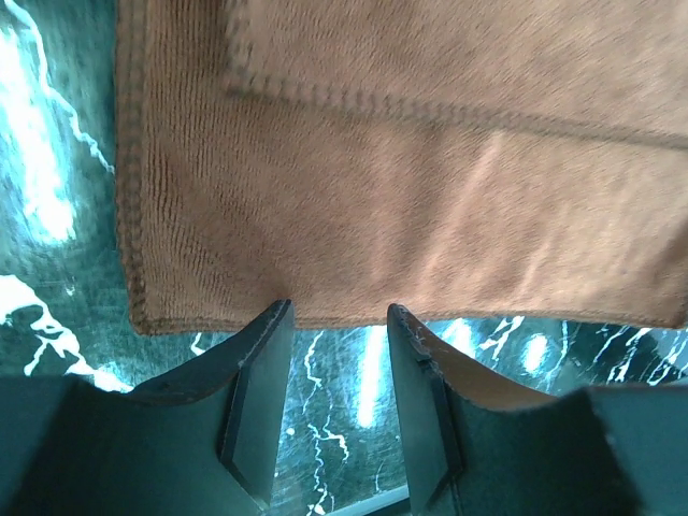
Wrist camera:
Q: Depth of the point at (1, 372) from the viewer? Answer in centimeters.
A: 12.5 cm
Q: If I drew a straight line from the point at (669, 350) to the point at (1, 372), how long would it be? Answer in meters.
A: 0.413 m
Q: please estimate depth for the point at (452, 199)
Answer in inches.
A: 6.1 in
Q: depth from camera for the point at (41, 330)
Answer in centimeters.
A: 12.4 cm
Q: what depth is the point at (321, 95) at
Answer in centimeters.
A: 12.2 cm
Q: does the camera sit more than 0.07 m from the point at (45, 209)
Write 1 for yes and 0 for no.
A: 1
